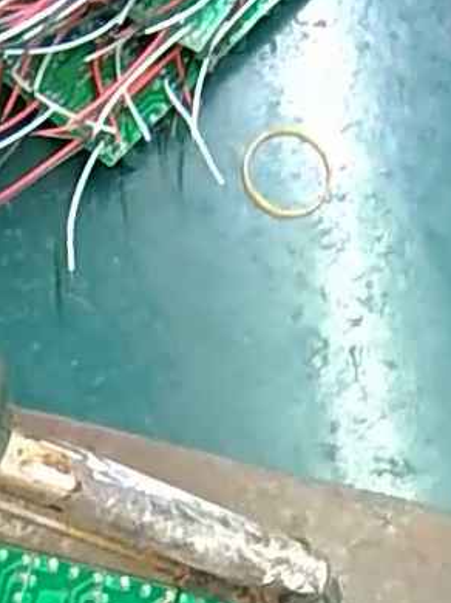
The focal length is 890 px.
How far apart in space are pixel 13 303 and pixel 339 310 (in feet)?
0.318

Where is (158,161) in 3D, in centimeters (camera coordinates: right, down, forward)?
(-2.1, -4.4, 27.9)

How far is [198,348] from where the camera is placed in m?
0.263

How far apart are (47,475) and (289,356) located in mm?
116

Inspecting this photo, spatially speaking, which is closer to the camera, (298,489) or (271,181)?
(298,489)

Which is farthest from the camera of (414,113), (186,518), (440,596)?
(414,113)

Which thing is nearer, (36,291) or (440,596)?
(440,596)

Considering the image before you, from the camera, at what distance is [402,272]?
0.273 metres

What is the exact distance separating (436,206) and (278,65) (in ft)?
0.224

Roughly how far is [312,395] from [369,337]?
0.025m

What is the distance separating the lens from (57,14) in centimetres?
25.2

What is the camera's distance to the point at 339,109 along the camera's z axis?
11.19 inches

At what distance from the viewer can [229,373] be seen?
261 mm

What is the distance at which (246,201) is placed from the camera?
27.7 centimetres

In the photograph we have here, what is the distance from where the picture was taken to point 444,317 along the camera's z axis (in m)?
0.270

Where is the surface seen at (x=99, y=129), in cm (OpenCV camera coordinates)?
(-3.6, -4.9, 25.3)

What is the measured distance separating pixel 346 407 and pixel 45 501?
12.0cm

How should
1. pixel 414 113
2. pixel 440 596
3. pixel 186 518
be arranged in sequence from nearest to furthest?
pixel 186 518
pixel 440 596
pixel 414 113

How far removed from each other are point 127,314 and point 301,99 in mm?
90

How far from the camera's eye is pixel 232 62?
11.42 inches

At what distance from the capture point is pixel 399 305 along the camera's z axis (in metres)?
0.270

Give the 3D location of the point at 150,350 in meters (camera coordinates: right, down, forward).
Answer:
(-0.022, 0.014, 0.261)

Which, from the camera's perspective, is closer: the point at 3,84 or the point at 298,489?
the point at 298,489
